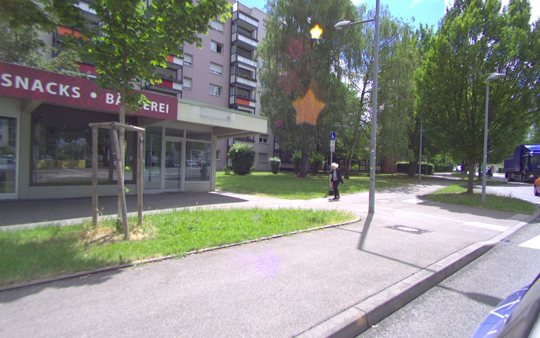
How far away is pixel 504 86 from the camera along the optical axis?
12.7m

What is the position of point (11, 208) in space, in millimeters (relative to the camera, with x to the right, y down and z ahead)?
(-7048, 1030, 7849)

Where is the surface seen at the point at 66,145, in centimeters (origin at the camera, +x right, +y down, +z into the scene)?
(-1182, -129, 1680)

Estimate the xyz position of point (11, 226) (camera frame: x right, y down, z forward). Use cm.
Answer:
(-530, 114, 592)

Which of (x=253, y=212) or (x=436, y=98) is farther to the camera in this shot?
(x=436, y=98)

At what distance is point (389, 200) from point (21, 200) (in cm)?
1336

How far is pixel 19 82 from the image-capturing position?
272 inches

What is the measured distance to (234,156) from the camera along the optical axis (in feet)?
90.2

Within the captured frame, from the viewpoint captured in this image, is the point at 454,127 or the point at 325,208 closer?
the point at 325,208

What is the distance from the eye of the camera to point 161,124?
487 inches

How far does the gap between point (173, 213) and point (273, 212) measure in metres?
2.58

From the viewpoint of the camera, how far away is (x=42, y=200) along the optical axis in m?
9.24

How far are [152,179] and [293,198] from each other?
7.16 m

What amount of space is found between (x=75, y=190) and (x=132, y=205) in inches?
111

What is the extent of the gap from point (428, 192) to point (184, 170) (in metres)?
13.2

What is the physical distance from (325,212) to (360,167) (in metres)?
40.3

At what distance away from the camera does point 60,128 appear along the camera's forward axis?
15454 mm

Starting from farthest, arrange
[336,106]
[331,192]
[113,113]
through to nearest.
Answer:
[336,106] → [331,192] → [113,113]

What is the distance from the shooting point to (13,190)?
9156 mm

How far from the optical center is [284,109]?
22.1 meters

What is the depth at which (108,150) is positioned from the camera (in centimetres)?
1838

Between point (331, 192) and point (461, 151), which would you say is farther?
point (461, 151)

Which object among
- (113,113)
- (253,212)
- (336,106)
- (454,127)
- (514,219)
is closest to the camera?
(253,212)
